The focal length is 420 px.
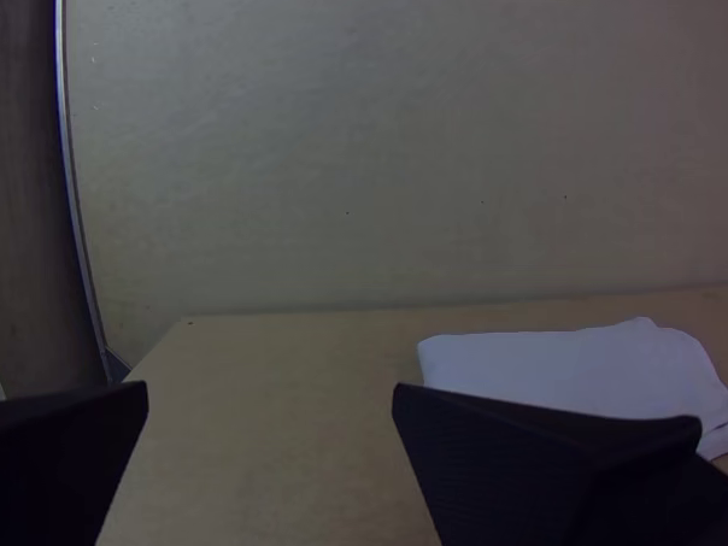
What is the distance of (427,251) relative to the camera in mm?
584

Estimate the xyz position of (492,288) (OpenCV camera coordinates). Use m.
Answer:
(0.192, 0.022, 0.601)

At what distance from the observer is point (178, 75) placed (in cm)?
49.3

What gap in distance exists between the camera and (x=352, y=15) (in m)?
0.492

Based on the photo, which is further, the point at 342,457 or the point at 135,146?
the point at 135,146

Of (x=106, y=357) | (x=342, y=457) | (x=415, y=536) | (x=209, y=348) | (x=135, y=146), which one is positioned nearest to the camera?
(x=415, y=536)

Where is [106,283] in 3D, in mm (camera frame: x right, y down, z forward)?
(-400, 15, 566)

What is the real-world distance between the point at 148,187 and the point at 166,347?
244 mm

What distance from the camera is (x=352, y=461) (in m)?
0.269

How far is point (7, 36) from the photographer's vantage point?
0.370 metres

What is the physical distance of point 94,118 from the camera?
495 millimetres

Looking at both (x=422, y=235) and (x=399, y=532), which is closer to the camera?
(x=399, y=532)

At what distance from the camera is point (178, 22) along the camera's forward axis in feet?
1.546

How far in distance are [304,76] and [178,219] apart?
0.269m

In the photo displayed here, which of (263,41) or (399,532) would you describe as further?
(263,41)

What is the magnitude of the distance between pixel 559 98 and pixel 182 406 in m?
0.626

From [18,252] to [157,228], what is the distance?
219 millimetres

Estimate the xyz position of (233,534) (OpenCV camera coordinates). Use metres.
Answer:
(-0.069, 0.155, 0.202)

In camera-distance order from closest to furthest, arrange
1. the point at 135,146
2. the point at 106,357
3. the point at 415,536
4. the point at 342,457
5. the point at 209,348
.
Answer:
the point at 415,536 → the point at 342,457 → the point at 209,348 → the point at 135,146 → the point at 106,357

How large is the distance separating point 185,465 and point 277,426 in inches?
3.15

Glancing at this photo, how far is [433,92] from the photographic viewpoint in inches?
20.77

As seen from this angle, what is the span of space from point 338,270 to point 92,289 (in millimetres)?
394

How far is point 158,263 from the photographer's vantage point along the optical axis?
563 mm
